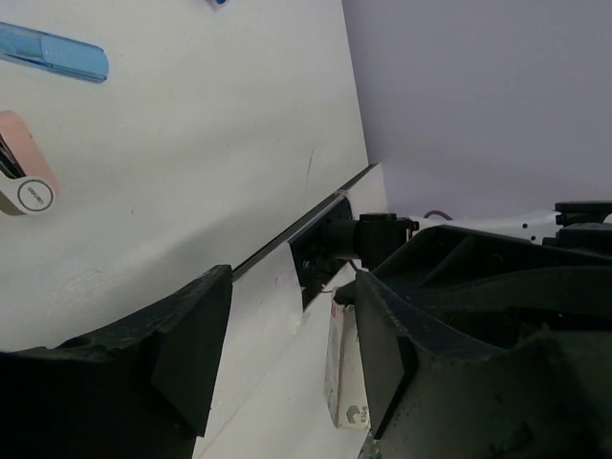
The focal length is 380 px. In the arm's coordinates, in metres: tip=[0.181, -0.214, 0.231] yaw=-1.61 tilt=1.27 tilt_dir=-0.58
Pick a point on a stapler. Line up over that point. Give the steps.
Stapler: at (29, 182)
Going straight down, the gripper lands at: (31, 266)
Offset right in the picture ≈ -0.016 m
Offset up in the picture ≈ 0.055 m
Picture right, in the arm's axes = (cos(yaw), sin(yaw)) = (cos(-1.61), sin(-1.61)) = (-0.039, -0.999)
Picture up, in the arm's axes = (-sin(yaw), cos(yaw)) = (0.999, -0.039)
Move = offset right · picture right + offset up · picture up = -0.016 · (-0.039, -0.999) + 0.055 · (0.999, -0.039) = (0.056, 0.014) m
New position = tip + move = (0.181, -0.214) + (0.056, 0.014) = (0.237, -0.200) m
Length of the move = √(0.056² + 0.014²) = 0.058 m
Already lined up (within 0.02 m)? 0.058 ≥ 0.02, so no
